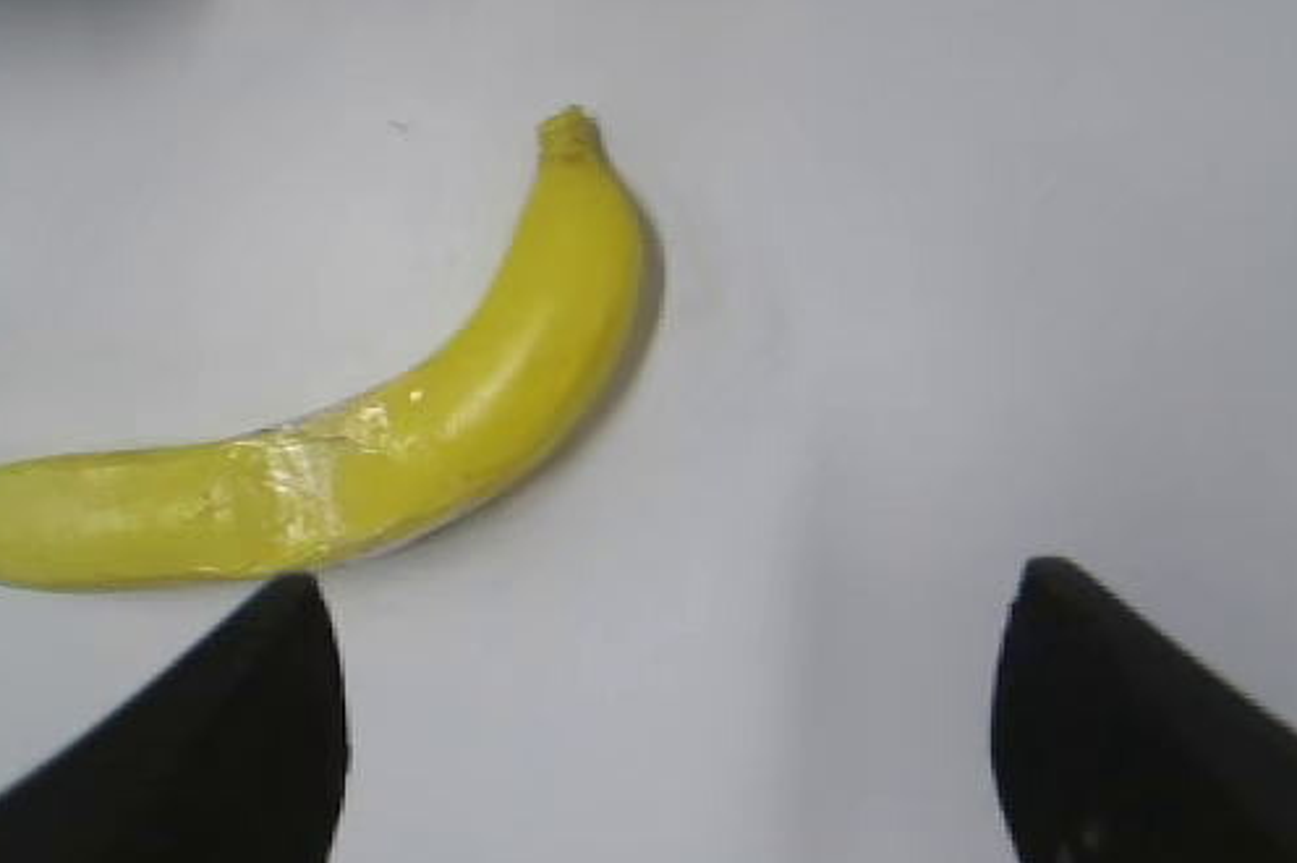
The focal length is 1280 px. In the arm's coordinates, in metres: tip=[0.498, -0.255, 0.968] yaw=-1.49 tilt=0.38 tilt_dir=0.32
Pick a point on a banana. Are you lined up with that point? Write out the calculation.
Banana: pixel (338, 414)
Spot straight below the gripper: (732, 467)
Error right in the image ≈ -0.086 m
Error up in the image ≈ 0.015 m
Image right, in the arm's axes = (cos(yaw), sin(yaw)) = (cos(-1.49), sin(-1.49)) = (0.081, -0.997)
Image up, in the arm's axes = (-sin(yaw), cos(yaw)) = (0.997, 0.081)
Move = error right · image right + error up · image up = -0.086 · (0.081, -0.997) + 0.015 · (0.997, 0.081) = (0.008, 0.087) m
Goal = tip + move = (0.498, -0.255) + (0.008, 0.087) = (0.506, -0.168) m
Distance to move = √(0.008² + 0.087²) = 0.087 m
Lined up (within 0.02 m)? 0.087 ≥ 0.02, so no
